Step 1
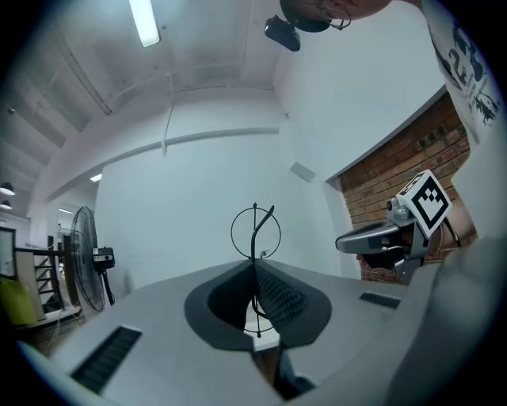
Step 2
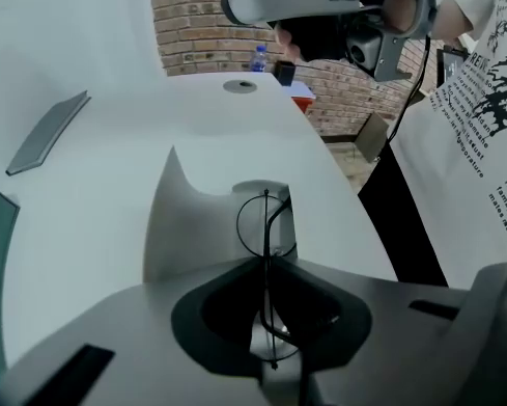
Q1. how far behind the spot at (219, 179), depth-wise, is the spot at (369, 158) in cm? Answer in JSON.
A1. {"value_cm": 118.7}

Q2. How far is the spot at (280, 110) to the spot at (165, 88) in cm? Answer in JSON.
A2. {"value_cm": 25.9}

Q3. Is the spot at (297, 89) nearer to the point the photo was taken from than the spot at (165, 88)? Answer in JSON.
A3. {"value": false}

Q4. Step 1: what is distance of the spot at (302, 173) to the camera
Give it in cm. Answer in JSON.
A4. {"value_cm": 115.5}

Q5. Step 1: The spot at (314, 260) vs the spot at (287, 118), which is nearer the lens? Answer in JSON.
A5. {"value": "spot at (314, 260)"}

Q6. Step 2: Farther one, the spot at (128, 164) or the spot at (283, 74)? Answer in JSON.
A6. {"value": "spot at (283, 74)"}

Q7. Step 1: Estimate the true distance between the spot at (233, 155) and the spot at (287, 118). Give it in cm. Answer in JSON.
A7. {"value_cm": 93.1}

